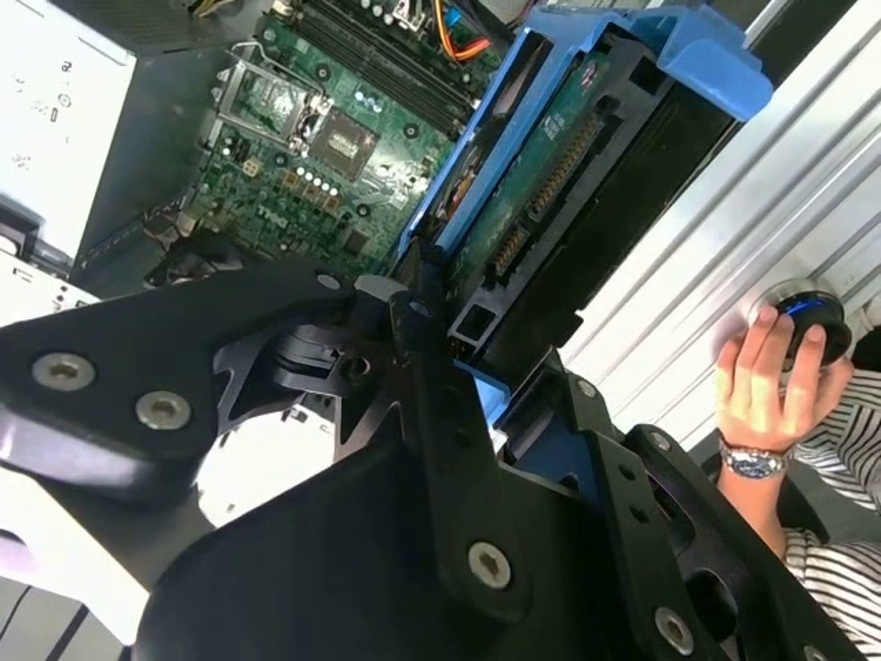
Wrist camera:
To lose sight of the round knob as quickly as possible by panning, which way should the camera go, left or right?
left
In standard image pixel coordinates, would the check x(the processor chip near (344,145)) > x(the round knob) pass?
no
